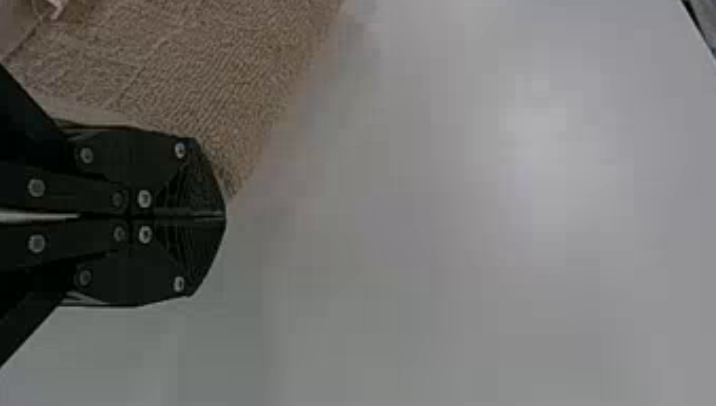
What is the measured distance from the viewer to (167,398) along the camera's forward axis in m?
0.171

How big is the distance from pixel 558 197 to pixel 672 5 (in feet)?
0.837

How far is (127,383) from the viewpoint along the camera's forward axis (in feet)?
0.565

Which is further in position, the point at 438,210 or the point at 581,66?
the point at 581,66

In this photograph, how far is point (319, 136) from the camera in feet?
0.808

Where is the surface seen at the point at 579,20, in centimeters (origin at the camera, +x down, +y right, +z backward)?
(-13.8, 16.7, -33.9)

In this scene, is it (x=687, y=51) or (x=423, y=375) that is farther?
(x=687, y=51)

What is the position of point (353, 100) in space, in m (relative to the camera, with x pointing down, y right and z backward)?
(-0.058, -0.002, -0.263)

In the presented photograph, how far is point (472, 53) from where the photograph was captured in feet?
0.984

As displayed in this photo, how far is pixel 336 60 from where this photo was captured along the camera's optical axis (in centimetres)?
27.8

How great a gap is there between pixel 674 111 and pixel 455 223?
0.196 metres

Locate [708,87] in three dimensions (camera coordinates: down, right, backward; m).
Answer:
(-0.084, 0.256, -0.322)

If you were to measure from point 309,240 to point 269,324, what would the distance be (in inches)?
1.69

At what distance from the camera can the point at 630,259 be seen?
23.4 centimetres

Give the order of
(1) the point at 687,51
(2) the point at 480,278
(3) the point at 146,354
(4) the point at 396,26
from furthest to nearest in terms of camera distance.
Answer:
(1) the point at 687,51 → (4) the point at 396,26 → (2) the point at 480,278 → (3) the point at 146,354

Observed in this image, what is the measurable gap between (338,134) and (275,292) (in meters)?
0.094

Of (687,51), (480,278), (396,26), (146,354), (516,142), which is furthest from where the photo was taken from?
(687,51)

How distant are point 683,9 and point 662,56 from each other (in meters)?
0.078

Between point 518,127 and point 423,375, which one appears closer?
point 423,375

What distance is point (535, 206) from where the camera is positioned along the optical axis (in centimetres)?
24.3

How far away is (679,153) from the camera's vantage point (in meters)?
0.281

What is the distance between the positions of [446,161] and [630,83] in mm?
164

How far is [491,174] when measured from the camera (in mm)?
250
